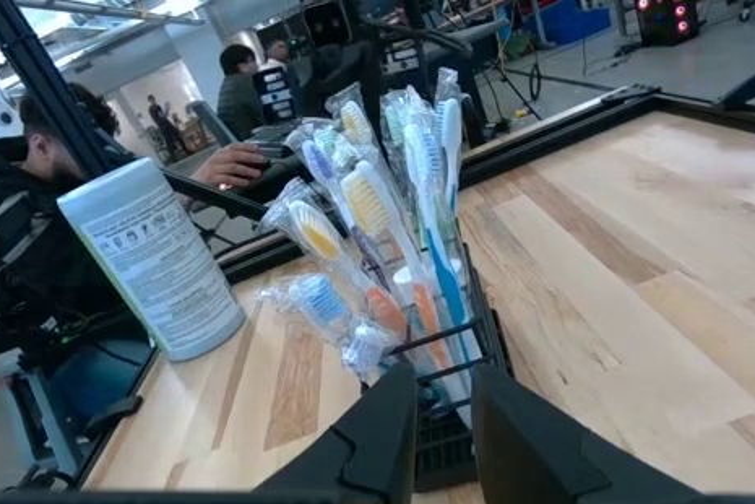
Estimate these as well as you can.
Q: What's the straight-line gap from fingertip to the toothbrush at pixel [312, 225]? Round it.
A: 14 cm
